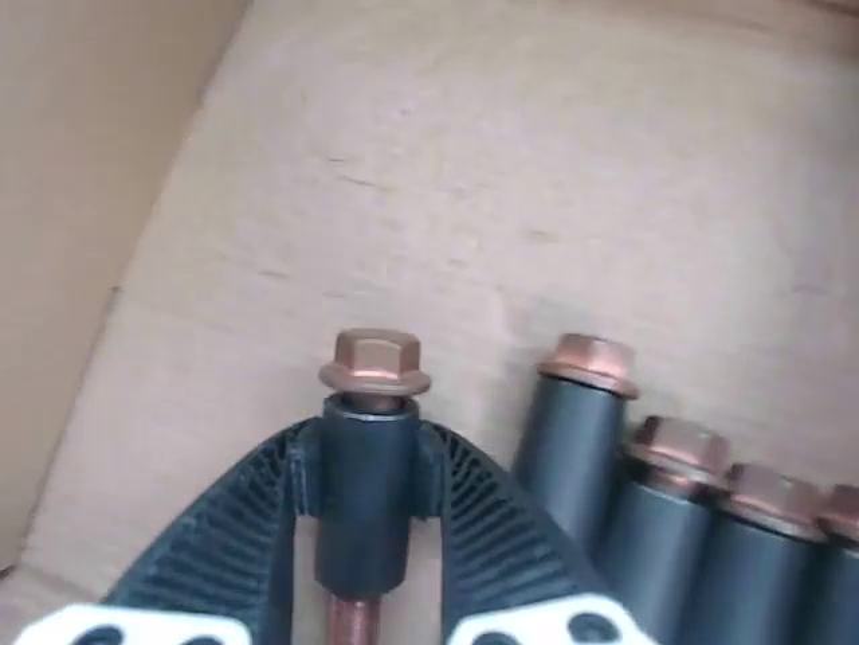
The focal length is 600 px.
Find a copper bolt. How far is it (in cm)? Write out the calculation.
Position in the image: (595, 362)
Opposite edges: (586, 385), (599, 338)
Size in pixels = √((599 − 586)² + (385 − 338)²) = 49 px
Real size ≈ 1.1 cm
Depth = focal length × real size ÷ size in pixels = 600 × 1.1 ÷ 49 = 13.5 cm
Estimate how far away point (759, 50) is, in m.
0.15
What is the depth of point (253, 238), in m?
0.16
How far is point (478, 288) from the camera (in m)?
0.15
